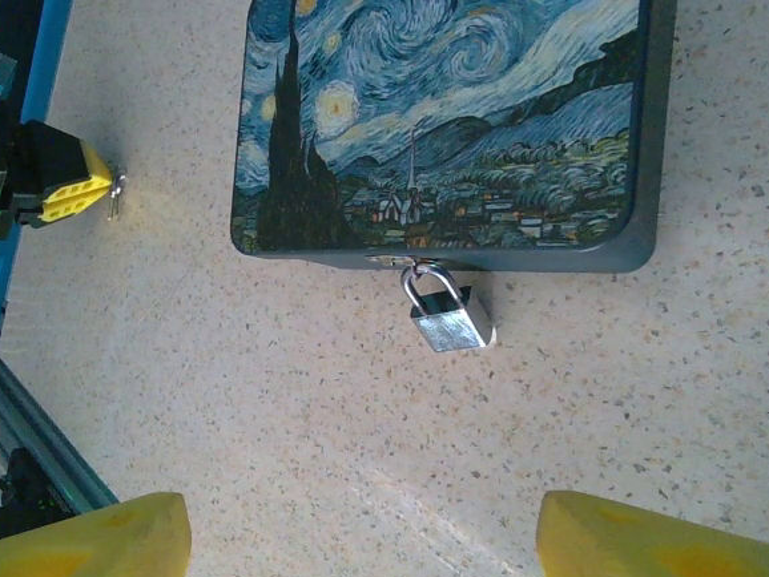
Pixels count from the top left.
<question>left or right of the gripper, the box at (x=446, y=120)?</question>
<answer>Right</answer>
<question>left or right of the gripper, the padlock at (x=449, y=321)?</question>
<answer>Right</answer>
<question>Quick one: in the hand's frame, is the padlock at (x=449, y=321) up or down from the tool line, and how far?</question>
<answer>29 millimetres down</answer>
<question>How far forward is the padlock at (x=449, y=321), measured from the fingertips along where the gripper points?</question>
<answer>142 millimetres</answer>
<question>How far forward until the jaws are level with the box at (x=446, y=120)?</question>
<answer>128 millimetres</answer>
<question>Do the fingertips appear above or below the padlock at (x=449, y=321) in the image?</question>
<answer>Below</answer>
